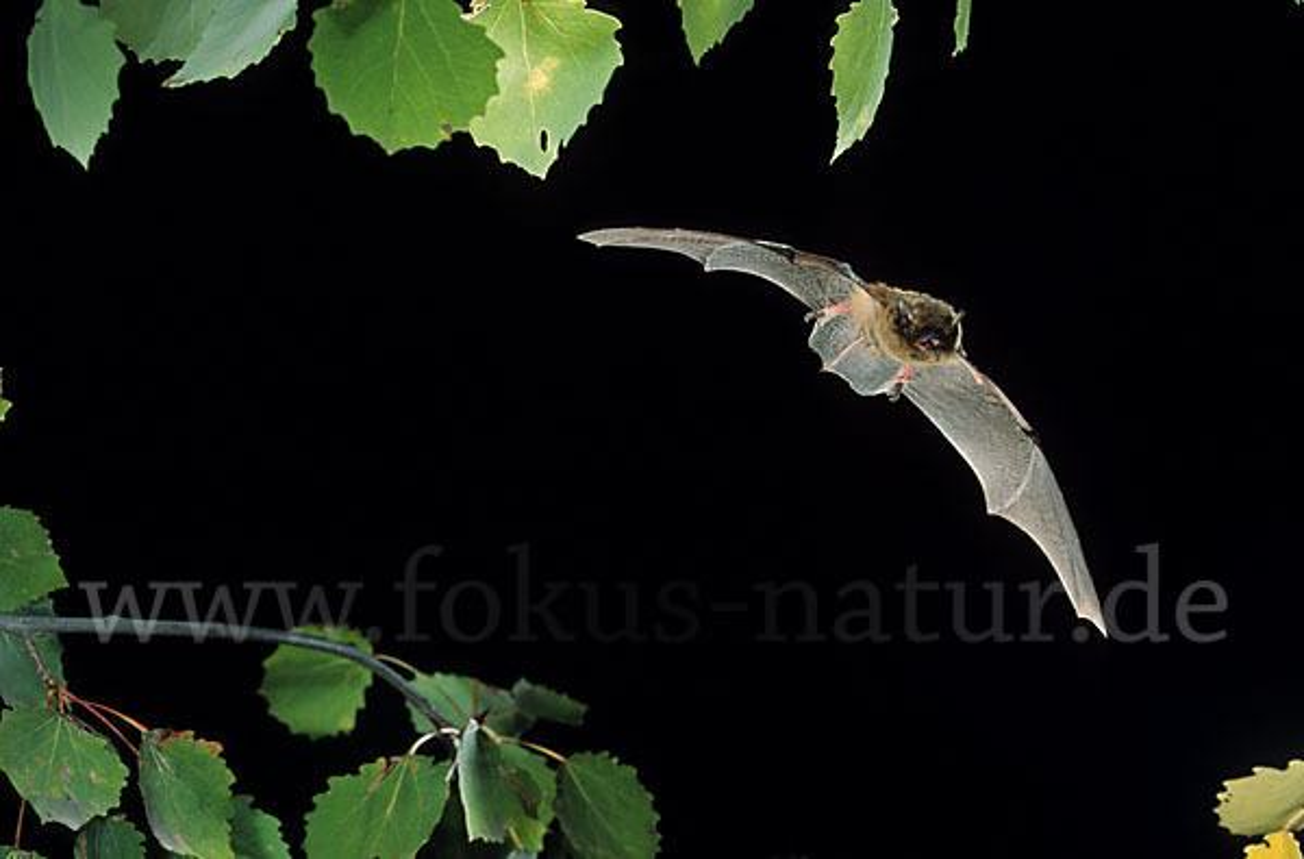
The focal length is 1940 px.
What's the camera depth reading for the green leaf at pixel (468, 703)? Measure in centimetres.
57.8 centimetres
